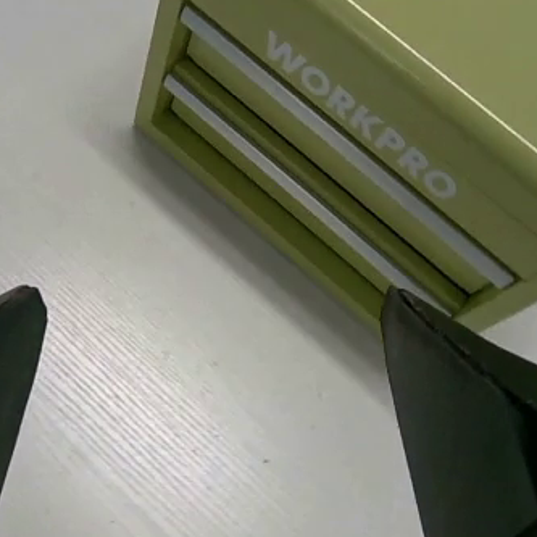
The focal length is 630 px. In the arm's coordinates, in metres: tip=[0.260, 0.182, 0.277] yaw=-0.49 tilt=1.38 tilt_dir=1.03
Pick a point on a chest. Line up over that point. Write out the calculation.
Chest: pixel (432, 15)
Where the gripper would land: (111, 461)
Gap right in the picture ~ 0.119 m
Gap up in the picture ~ 0.187 m
Picture right, in the arm's axes = (cos(yaw), sin(yaw)) = (cos(-0.49), sin(-0.49)) = (0.882, -0.471)
Picture up, in the arm's axes = (-sin(yaw), cos(yaw)) = (0.471, 0.882)
Move = gap right * picture right + gap up * picture up = 0.119 * (0.882, -0.471) + 0.187 * (0.471, 0.882) = (0.193, 0.109) m
New position = tip + move = (0.260, 0.182) + (0.193, 0.109) = (0.453, 0.291) m
Length of the move = sqrt(0.193**2 + 0.109**2) = 0.222 m
Already lined up (within 0.02 m)? 0.222 >= 0.02, so no
